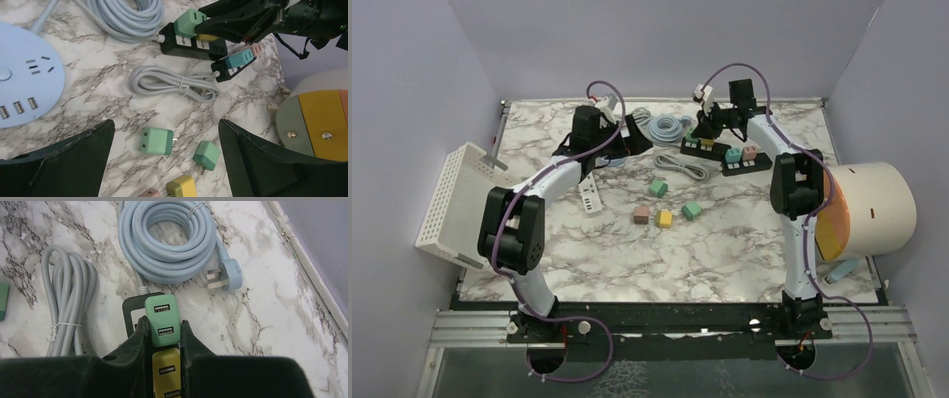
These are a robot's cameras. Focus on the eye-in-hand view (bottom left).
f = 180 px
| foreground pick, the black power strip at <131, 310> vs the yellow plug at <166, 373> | the yellow plug |
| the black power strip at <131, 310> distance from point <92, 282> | 6.4 cm |
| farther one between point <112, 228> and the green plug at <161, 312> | point <112, 228> |
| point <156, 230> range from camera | 23.0 cm |
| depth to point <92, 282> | 20.7 cm |
